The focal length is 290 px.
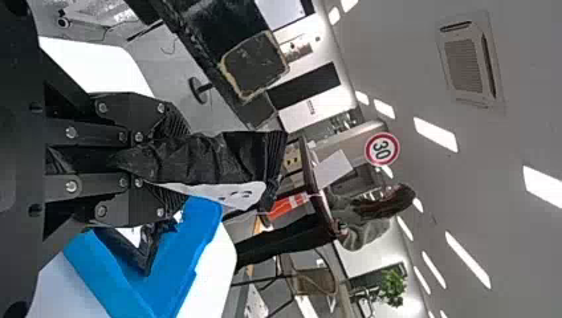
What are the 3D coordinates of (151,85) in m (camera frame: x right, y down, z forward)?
(-1.104, -0.601, 2.374)

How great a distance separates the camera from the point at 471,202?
3.945m

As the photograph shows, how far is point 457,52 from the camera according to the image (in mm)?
2946

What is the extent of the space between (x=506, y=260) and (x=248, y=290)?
3344 mm

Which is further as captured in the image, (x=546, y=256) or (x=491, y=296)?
(x=491, y=296)

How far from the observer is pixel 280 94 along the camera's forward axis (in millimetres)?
7264

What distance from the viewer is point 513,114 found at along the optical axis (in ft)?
8.433

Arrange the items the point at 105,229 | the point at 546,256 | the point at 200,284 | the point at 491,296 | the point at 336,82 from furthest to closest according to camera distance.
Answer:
the point at 336,82, the point at 491,296, the point at 546,256, the point at 200,284, the point at 105,229

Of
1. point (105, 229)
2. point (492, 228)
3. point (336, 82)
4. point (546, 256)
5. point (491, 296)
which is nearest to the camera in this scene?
point (105, 229)

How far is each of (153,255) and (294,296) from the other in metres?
2.319

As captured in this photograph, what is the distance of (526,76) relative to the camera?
2277mm

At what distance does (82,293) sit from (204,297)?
27.6 centimetres

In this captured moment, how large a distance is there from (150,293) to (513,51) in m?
2.990

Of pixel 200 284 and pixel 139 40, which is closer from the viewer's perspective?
pixel 200 284

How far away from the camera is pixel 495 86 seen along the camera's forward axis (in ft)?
8.657

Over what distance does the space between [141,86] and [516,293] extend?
4.932 m

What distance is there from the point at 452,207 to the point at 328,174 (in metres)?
3.670

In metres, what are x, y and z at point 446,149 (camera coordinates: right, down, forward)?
(2.278, -0.124, 4.050)

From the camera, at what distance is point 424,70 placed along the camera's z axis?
3776mm

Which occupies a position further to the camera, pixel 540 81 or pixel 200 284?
pixel 540 81

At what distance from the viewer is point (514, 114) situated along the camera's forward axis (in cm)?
255.9

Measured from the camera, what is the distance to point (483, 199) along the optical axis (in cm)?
363.5

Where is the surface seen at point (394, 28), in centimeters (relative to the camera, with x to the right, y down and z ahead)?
(157.7, -187.0, 412.7)
